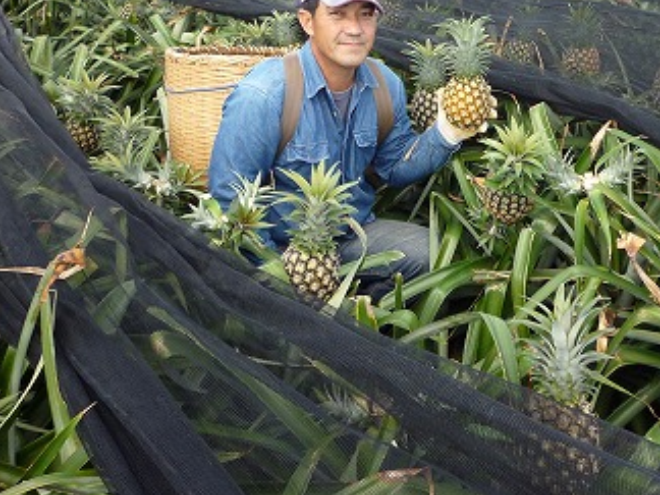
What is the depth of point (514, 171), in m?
2.146
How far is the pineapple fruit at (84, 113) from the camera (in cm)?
298.4
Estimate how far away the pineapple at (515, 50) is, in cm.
284.3
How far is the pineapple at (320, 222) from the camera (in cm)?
195.3
